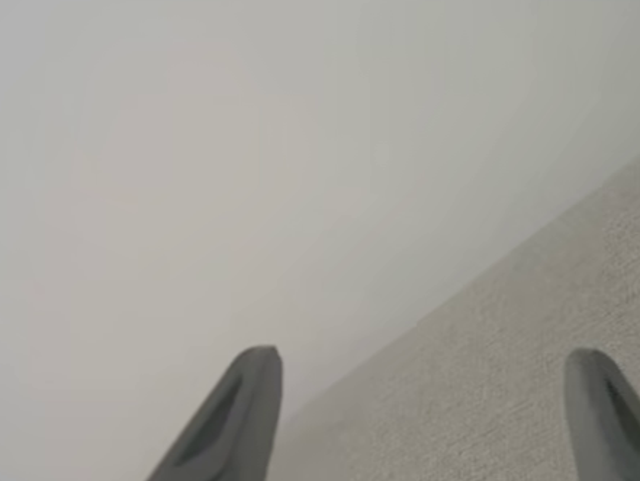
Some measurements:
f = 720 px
Give me the range from the camera to pixel (28, 189). (in centimeters) Reply in plain English.
Depth: 67.7 centimeters.
Looking at this photo, is pixel (25, 268) farther from the camera than pixel (633, 179)? Answer yes or no.
yes
So how far away from us is pixel (241, 53) in this picture in centimeters? Reply in plain English.
Maybe 55.3 centimeters.
the depth at pixel (219, 162) in centimeters? Reply in plain English.
It's roughly 61.6 centimeters from the lens.
Say the depth of pixel (183, 38). (in centimeters) Reply in plain English.
It's roughly 55.6 centimeters from the lens.
Pixel (482, 134) is less than 26 centimeters from camera, true? Answer yes or no.
no
